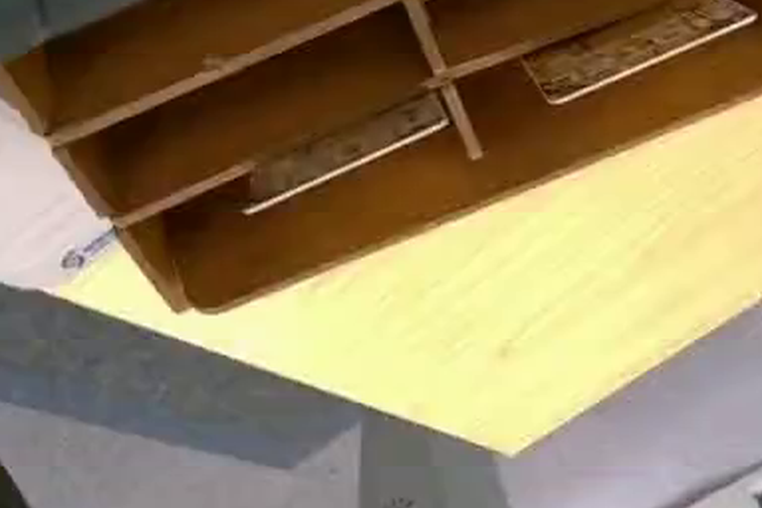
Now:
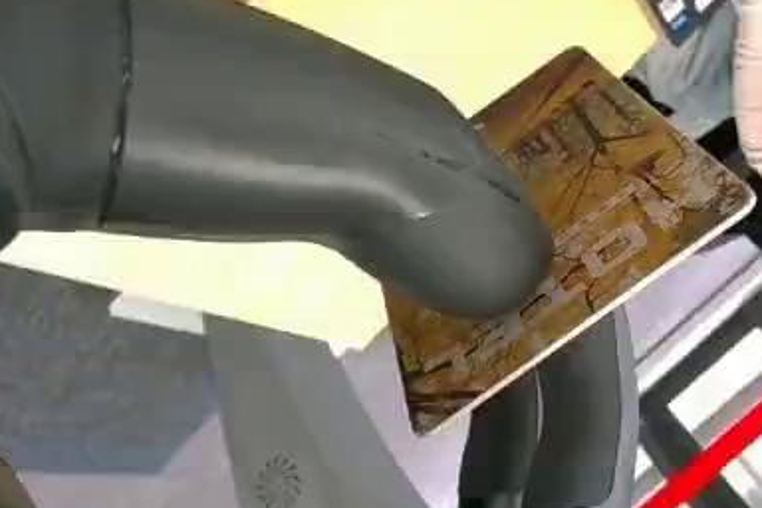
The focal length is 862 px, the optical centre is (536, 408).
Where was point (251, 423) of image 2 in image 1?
[385, 456]
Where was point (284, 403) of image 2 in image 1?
[421, 444]
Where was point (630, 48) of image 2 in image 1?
out of view
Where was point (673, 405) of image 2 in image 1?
out of view
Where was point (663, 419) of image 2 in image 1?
out of view
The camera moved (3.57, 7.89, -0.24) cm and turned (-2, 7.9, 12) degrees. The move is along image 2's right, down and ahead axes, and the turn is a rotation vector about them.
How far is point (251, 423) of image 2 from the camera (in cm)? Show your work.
Match in image 1: (385, 456)
Lens distortion: small
With the camera's turn undone = (385, 456) rotated by (2, -7.9, -12) degrees = (271, 471)
Parallax in y = 471 - 423 = 48 px
Pixels from centre = 471 - 408 = 63 px
Depth = (focal length * move down - pixels from centre * move ahead) / parallax = (862 * 7.89 - 63 * (-0.24)) / 48 = (6801.18 - (-15.12)) / 48 = 6816.3 / 48 = 142.0 cm
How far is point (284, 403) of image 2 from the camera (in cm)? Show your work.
Match in image 1: (421, 444)
Lens distortion: small
With the camera's turn undone = (421, 444) rotated by (2, -7.9, -12) degrees = (305, 451)
Parallax in y = 451 - 403 = 48 px
Pixels from centre = 451 - 408 = 43 px
Depth = (focal length * move down - pixels from centre * move ahead) / parallax = (862 * 7.89 - 43 * (-0.24)) / 48 = (6801.18 - (-10.32)) / 48 = 6811.5 / 48 = 141.9 cm
